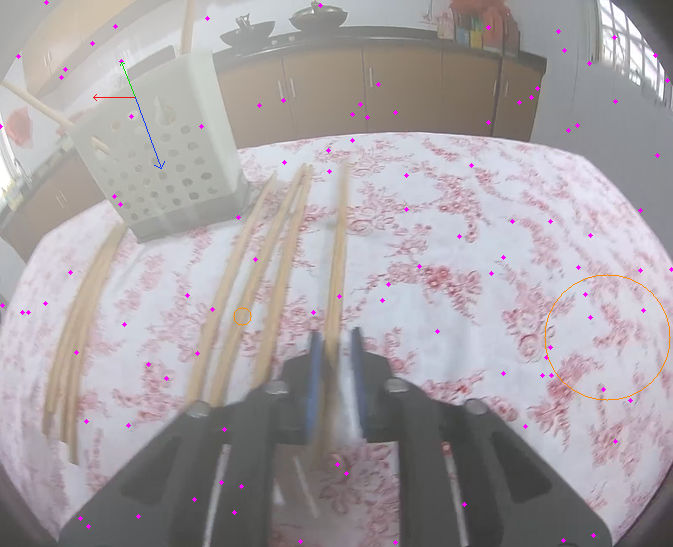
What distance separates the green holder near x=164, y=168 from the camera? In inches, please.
6.2in
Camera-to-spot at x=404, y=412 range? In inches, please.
2.6in
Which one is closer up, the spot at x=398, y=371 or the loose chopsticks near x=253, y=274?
the spot at x=398, y=371
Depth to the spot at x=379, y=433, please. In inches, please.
2.6in
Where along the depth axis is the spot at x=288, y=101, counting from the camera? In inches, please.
41.6in
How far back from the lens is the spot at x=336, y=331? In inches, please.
5.3in
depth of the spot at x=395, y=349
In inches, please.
5.0in
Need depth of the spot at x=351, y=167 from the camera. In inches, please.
9.5in
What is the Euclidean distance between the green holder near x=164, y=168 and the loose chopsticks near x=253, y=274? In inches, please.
4.5in
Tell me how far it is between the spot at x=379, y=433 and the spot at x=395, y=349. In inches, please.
2.5in
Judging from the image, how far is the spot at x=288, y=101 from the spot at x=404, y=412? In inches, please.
53.5in
